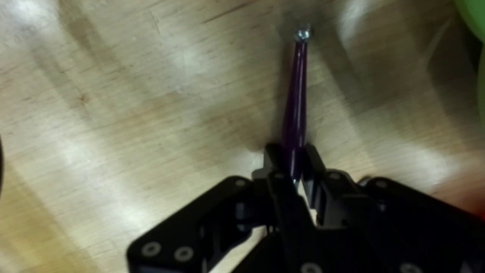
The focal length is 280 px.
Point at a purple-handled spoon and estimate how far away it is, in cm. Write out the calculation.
Location: (295, 111)
Endpoints: (286, 103), (305, 104)
Span in pixels = √((305 − 286)² + (104 − 103)²) = 19 px
Real span ≈ 1.0 cm
Distance = focal length × real span / span in pixels = 280 × 1.0 / 19 = 14.7 cm
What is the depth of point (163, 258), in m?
0.080
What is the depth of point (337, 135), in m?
0.165
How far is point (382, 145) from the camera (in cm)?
16.7
